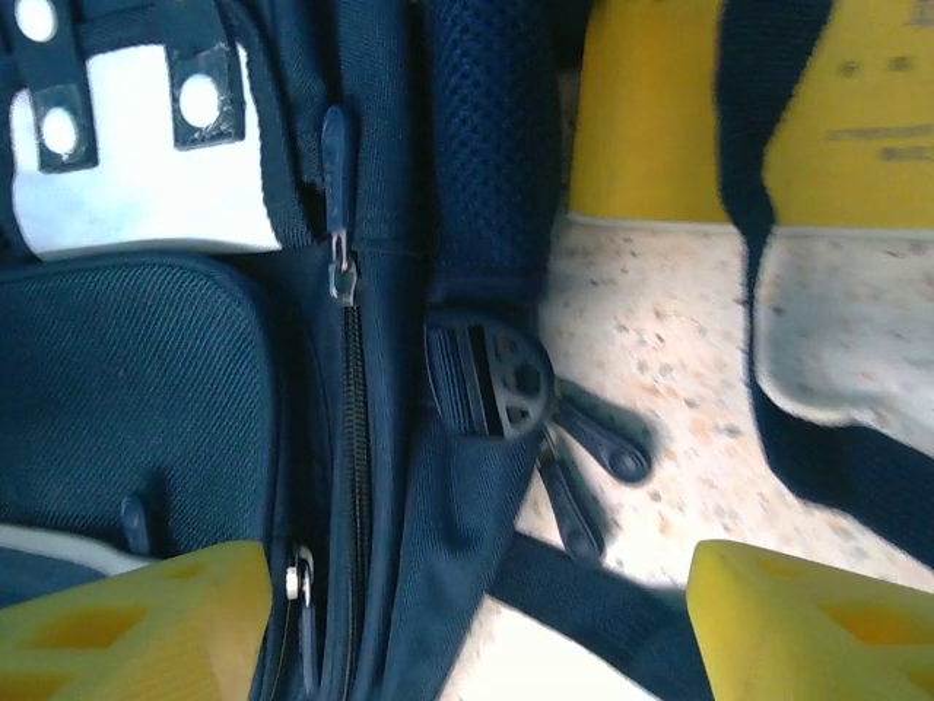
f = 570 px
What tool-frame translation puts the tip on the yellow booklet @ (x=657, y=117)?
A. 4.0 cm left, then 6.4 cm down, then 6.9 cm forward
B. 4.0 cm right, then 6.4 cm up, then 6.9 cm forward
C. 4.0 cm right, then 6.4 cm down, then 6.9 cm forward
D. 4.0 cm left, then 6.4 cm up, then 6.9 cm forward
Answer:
B
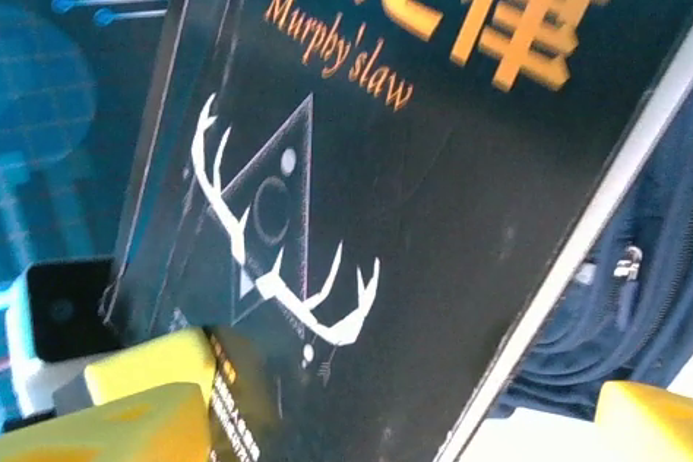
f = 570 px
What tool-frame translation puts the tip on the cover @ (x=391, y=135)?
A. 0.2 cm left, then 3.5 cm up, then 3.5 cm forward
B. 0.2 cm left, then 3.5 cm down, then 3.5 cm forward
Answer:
A
